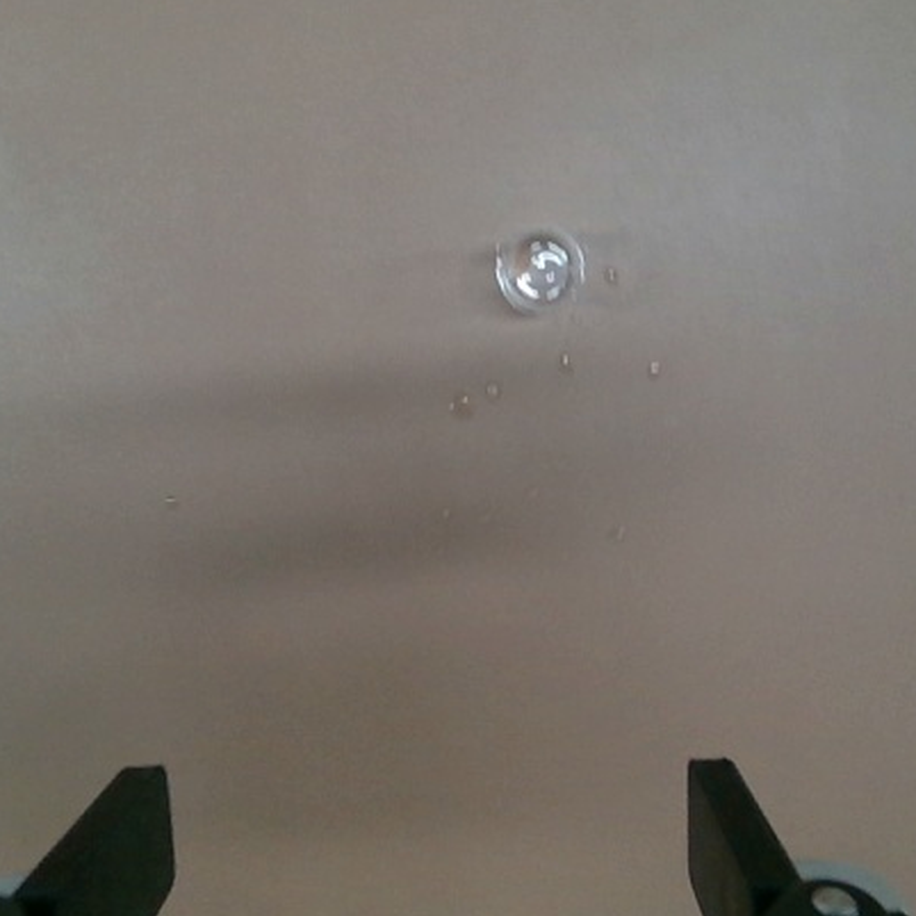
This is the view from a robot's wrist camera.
Move the end effector until it points at the cup @ (536,272) — how far in each direction, sideways and vertical? Roughly is fine.

0.04 m right / 0.13 m up

How far should I advance the hand so its fingertips are level with the cup @ (536,272)? Roughly is fine.

0.42 m

